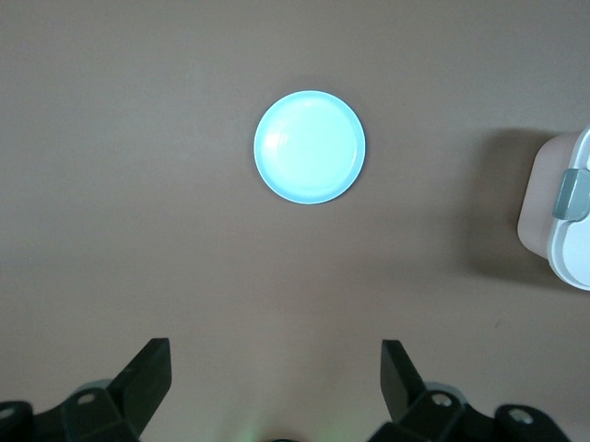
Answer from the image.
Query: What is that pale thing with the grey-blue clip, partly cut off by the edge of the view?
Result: It looks like a lidded storage container, perhaps a lunch box.
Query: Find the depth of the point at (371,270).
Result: ~25.0 inches
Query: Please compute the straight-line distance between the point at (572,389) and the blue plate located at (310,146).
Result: ~25.3 inches
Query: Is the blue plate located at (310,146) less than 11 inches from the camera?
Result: no
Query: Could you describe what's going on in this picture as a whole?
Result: A plain greyish surface is seen from above, with a round, shiny light-blue item near the top and part of a pale box with a clip at the right edge. Two black gripper fingers reach in from the bottom, and they aren't holding anything that can be seen.
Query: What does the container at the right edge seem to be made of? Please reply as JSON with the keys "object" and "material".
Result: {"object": "container", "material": "plastic"}
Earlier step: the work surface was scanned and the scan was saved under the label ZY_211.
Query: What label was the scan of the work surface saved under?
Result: ZY_211
